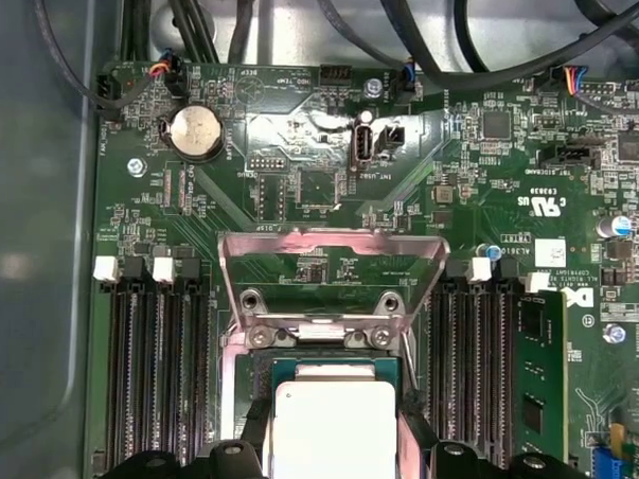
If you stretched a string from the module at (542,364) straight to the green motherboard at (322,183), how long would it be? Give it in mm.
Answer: 105
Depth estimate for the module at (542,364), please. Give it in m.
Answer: 0.149
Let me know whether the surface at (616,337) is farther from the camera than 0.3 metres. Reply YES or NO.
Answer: NO.
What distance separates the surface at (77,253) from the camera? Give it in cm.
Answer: 15.7
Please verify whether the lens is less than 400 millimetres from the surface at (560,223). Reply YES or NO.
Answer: YES.
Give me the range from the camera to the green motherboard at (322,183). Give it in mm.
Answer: 171
